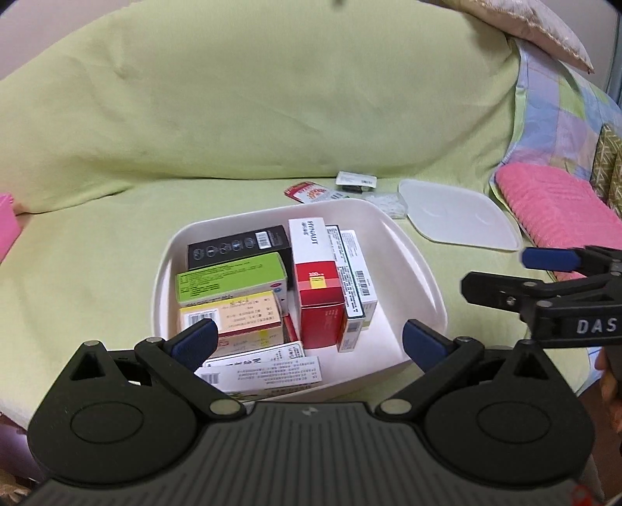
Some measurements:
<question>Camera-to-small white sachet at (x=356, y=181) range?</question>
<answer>~578 millimeters.</answer>
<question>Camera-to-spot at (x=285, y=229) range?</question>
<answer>~364 millimeters.</answer>
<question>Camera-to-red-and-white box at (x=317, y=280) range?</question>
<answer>~295 millimeters.</answer>
